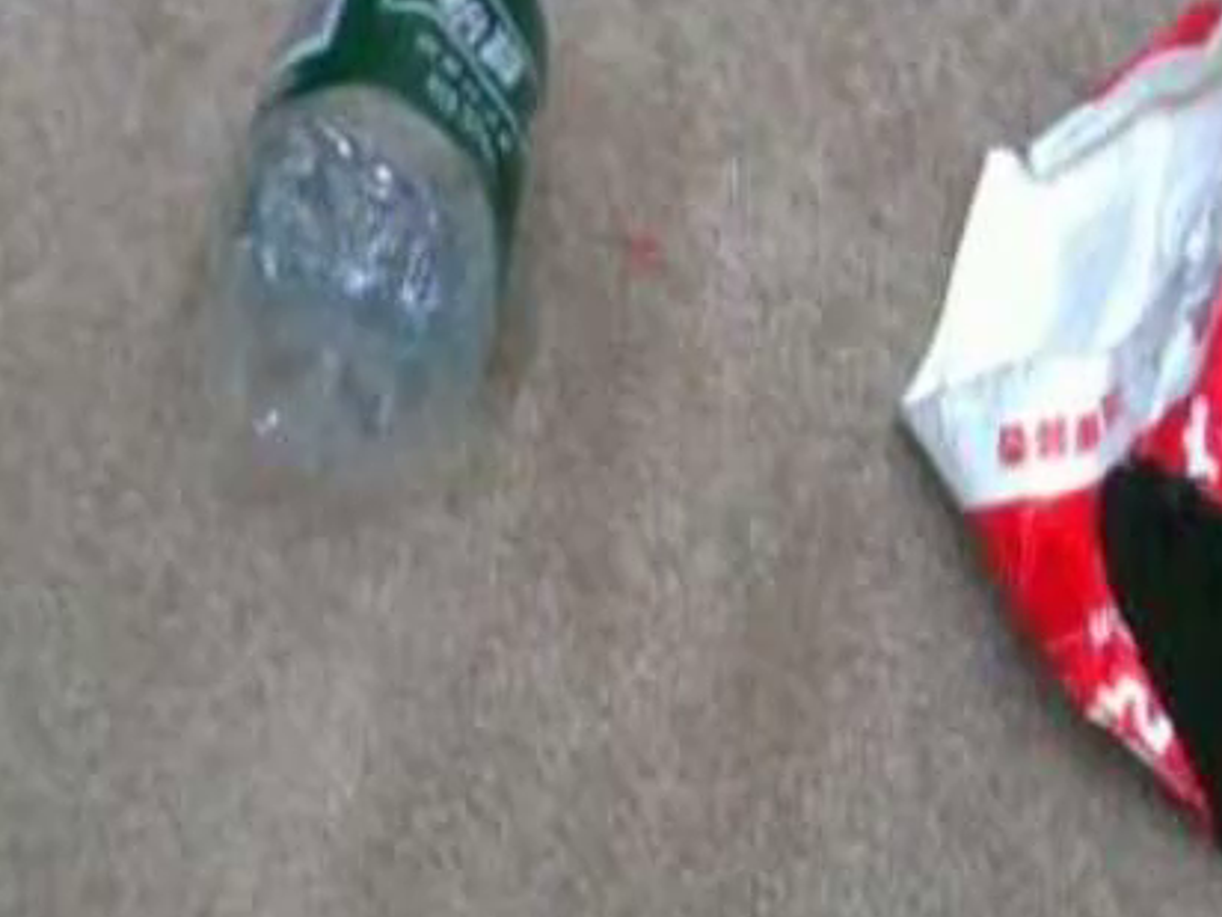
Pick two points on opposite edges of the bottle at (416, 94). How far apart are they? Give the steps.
Physical size ≈ 5.4 cm
Edge pixels: (276, 67), (535, 118)
Size in the image = √((535 - 276)² + (118 - 67)²) = 264 px
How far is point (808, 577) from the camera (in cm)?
30.7
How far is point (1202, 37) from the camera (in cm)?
32.4
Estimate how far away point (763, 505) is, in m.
0.314
